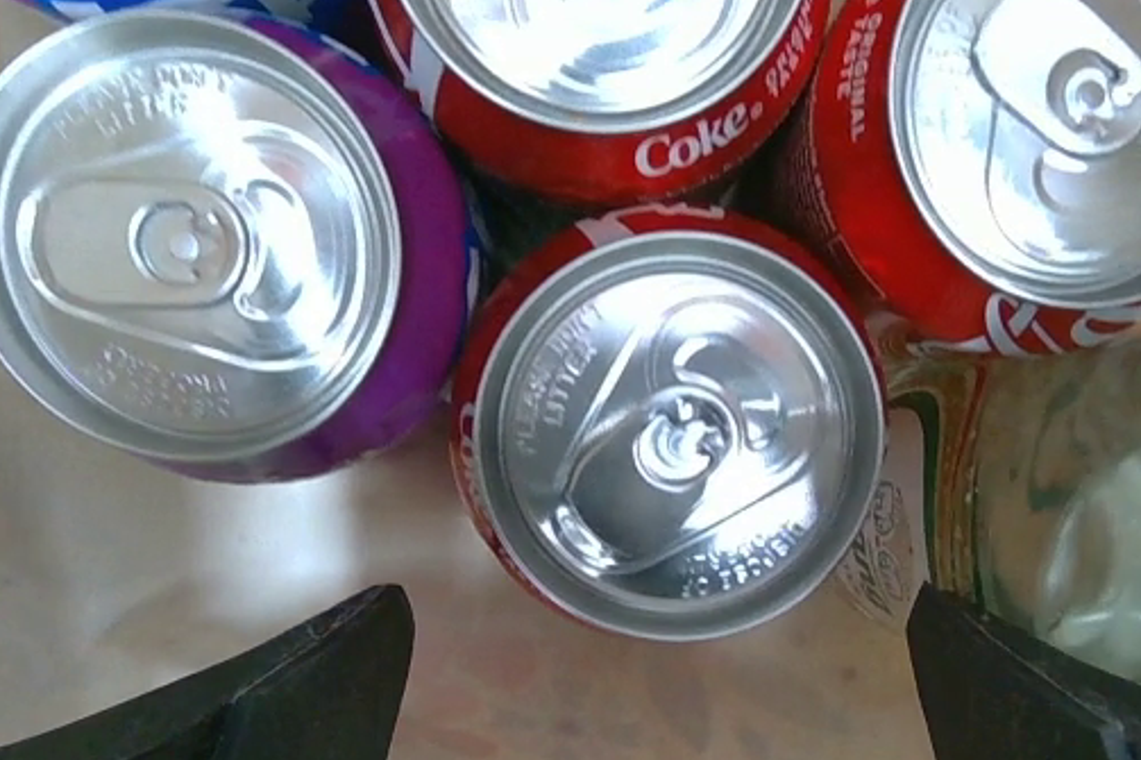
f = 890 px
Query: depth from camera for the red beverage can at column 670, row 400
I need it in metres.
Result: 0.114 m.
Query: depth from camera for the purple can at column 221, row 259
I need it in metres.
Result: 0.110 m.
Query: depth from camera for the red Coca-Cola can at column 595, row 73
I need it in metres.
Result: 0.108 m.
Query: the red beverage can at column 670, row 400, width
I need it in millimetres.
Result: 58 mm.
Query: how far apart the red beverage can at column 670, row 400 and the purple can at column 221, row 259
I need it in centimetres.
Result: 5.8 cm.
